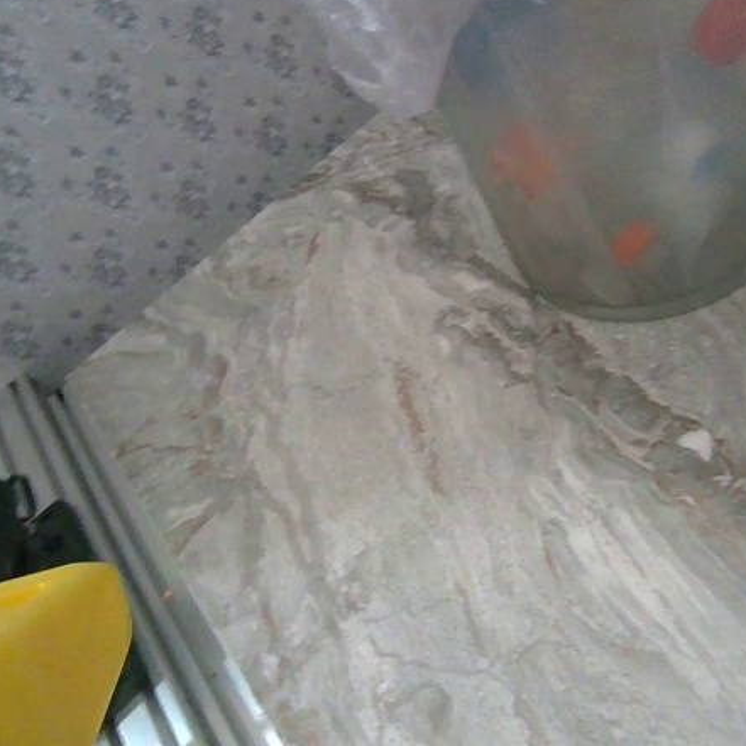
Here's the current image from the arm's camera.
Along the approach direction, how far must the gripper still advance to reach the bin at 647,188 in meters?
0.296 meters
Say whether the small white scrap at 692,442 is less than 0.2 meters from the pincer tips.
nope
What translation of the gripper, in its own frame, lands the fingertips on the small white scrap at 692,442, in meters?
right 0.149 meters, down 0.153 meters and forward 0.263 meters
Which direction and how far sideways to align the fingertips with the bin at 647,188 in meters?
right 0.111 meters
